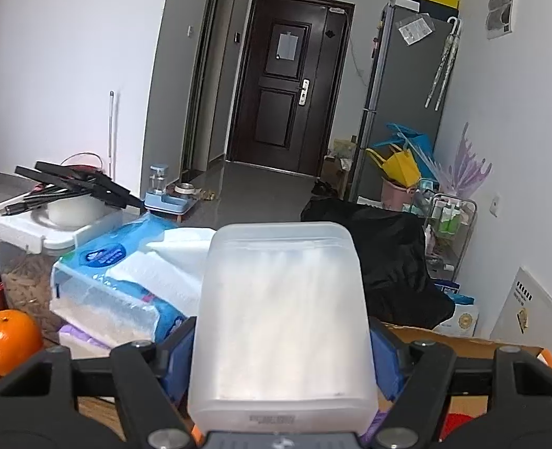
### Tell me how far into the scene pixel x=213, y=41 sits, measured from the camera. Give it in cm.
approximately 358.6cm

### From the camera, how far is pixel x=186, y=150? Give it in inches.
approximately 138.8in

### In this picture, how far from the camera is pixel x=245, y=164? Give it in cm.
approximately 459.1cm

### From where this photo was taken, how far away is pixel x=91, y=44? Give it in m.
approximately 2.274m

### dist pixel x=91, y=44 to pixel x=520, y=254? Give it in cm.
approximately 276.8cm

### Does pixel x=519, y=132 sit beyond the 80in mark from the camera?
no

